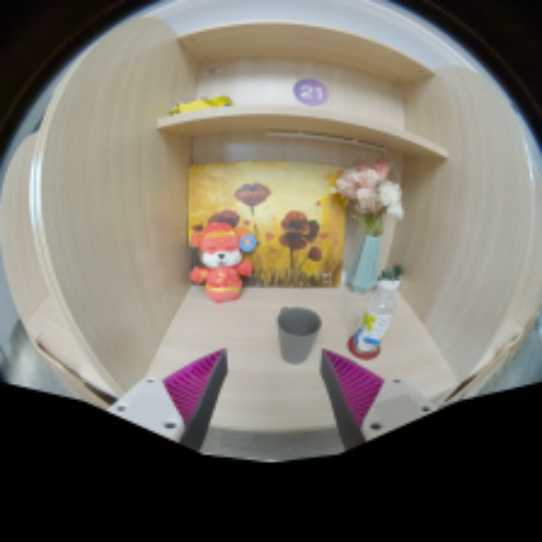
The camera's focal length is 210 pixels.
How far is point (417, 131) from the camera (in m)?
0.446
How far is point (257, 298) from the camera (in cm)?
64.4
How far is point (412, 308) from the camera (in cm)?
58.4
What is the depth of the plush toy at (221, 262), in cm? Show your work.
Actual size ≈ 21.9 cm
Opposite edges: (219, 301), (224, 224)
Apparent size = √((224 − 219)² + (301 − 224)²) = 77 px
Distance from the camera = focal length × actual size ÷ apparent size = 210 × 21.9 ÷ 77 = 59.7 cm
